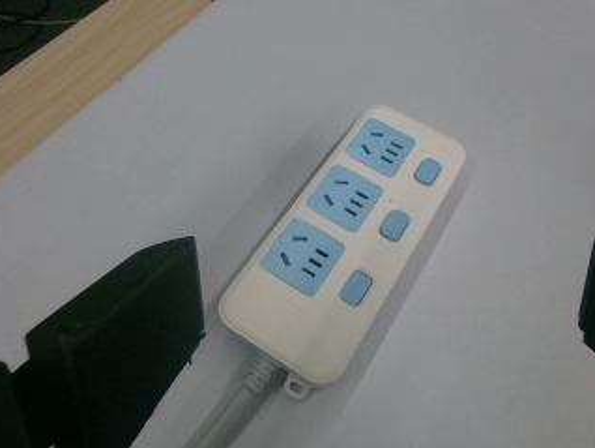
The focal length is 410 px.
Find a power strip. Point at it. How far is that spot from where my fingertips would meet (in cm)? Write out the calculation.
Where the fingertips would meet: at (388, 252), depth ≈ 11.4 cm
Power strip: at (305, 295), depth ≈ 20.7 cm
Ahead = object depth − fingertip depth = 20.7 − 11.4 = 9.3 cm
Right of the fingertips ≈ -3.4 cm
Down from the fingertips ≈ 2.8 cm
Distance = √(ahead² + right² + down²) = √(9.3² + (-3.4)² + 2.8²) = 10.3 cm
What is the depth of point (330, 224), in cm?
22.4
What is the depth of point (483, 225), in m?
0.27
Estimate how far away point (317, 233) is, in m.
0.22
